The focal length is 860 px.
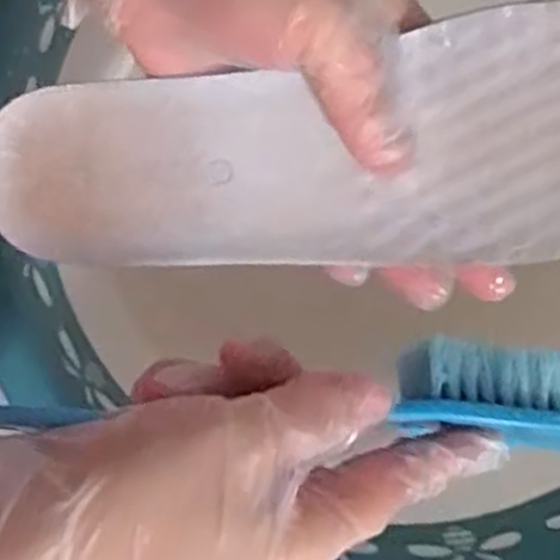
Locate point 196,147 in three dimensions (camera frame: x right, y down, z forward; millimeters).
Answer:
(-27, -43, 273)

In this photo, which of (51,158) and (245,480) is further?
(51,158)

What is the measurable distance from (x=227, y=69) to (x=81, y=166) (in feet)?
0.197

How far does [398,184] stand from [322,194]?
0.023m

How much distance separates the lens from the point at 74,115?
10.70 inches

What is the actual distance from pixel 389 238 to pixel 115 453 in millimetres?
104

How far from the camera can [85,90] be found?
10.58 inches

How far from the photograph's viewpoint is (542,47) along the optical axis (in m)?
0.243

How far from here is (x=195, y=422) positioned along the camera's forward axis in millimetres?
253

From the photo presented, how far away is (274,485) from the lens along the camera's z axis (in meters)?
0.258

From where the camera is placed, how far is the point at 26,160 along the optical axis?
0.277 metres

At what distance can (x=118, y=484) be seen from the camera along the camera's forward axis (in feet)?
0.794

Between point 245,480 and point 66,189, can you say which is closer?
point 245,480

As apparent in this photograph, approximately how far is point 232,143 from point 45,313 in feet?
0.449

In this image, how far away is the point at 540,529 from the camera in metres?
0.374

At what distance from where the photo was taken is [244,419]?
0.255m

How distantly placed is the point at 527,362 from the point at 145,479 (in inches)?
5.29

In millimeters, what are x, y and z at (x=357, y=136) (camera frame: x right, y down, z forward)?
(23, -43, 252)

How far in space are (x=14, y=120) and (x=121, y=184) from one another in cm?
4.1

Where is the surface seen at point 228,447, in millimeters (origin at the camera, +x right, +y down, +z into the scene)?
(-15, 44, 247)

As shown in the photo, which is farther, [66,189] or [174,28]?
[66,189]
